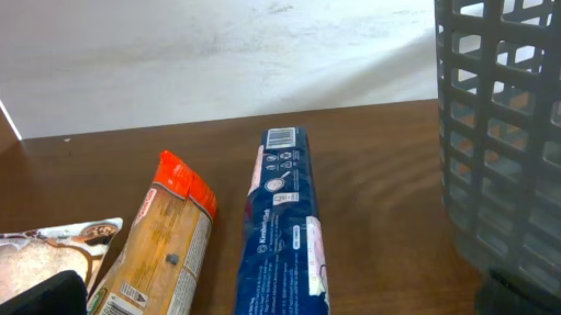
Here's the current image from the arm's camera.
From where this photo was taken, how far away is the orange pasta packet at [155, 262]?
Approximately 28.8 cm
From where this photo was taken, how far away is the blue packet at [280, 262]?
Approximately 23.2 cm
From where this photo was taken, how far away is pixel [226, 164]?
Approximately 49.9 cm
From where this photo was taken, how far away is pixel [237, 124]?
Approximately 61.8 cm
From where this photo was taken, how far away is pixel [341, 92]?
Approximately 60.7 cm
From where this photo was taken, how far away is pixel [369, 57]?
Approximately 57.5 cm
